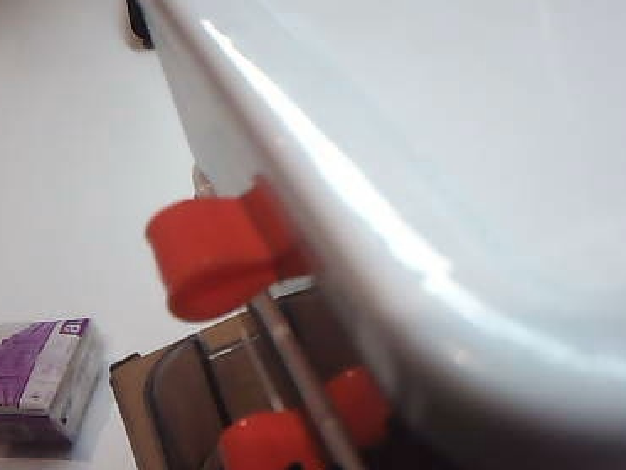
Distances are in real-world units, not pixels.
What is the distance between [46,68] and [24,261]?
25.6cm

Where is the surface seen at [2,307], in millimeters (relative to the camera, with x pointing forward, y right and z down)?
(439, -168, 39)

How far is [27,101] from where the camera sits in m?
0.62

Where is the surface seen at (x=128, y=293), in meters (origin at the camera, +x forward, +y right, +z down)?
(0.430, -0.099, 0.032)

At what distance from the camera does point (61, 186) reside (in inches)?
20.52

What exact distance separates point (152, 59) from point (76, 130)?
0.351 feet

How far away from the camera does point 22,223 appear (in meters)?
0.49

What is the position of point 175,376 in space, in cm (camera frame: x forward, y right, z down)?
(25.4, -4.4, 4.5)

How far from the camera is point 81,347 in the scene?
1.199ft

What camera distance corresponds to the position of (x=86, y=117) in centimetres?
58.9

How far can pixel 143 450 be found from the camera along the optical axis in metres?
0.24

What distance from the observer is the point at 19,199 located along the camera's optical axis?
51.6 cm

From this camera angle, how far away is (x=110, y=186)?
51.3cm

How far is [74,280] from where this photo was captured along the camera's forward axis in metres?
0.45
